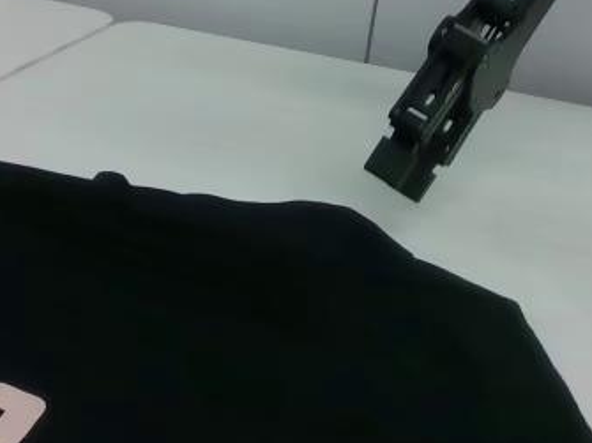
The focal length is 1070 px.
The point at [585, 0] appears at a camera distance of 80.8 cm.
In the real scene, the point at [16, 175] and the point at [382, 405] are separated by 23.8 cm, point to point.
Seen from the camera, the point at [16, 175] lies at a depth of 54.4 cm.
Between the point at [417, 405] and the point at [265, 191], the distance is 20.6 cm.
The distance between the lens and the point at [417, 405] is 41.6 cm.
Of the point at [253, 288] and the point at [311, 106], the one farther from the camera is the point at [311, 106].
